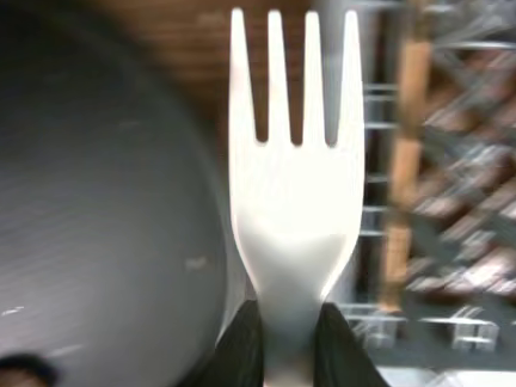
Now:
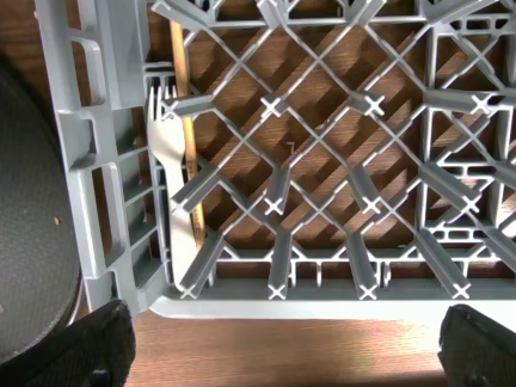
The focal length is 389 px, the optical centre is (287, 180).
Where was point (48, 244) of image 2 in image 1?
[179, 289]
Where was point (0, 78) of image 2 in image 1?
[150, 90]
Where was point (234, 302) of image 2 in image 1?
[418, 371]
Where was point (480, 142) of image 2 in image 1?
out of view
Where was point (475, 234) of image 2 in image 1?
out of view
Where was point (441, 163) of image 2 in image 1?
out of view
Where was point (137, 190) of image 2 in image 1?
hidden
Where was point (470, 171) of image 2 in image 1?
out of view
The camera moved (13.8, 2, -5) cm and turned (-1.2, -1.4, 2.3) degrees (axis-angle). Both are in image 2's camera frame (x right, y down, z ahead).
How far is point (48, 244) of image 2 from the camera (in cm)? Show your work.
Same point in image 1: (179, 289)
Lens distortion: small
Without the rotation = (179, 289) rotated by (1.2, 1.4, -2.3) degrees = (194, 284)
Parallax in x = 194 − 48 = 146 px
Pixels from centre = 194 − 287 = -93 px
Depth = (focal length × move right − pixels from centre × move ahead) / parallax = (389 × 13.8 − (-93) × (-5)) / 146 = (5368.2 − 465) / 146 = 4903.2 / 146 = 33.6 cm
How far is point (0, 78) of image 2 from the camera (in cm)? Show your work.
Same point in image 1: (150, 90)
Lens distortion: small
Without the rotation = (150, 90) rotated by (1.2, 1.4, -2.3) degrees = (156, 88)
Parallax in x = 156 − 0 = 156 px
Pixels from centre = 156 − 287 = -131 px
Depth = (focal length × move right − pixels from centre × move ahead) / parallax = (389 × 13.8 − (-131) × (-5)) / 156 = (5368.2 − 655) / 156 = 4713.2 / 156 = 30.2 cm
